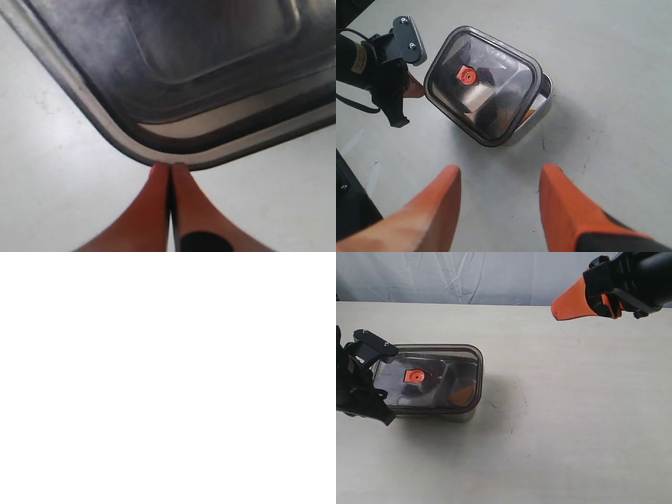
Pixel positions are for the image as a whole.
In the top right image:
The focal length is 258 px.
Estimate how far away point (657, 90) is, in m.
0.432
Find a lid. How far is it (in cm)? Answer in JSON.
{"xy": [483, 83], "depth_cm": 46.4}
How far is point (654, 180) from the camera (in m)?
0.377
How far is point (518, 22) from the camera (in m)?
0.592
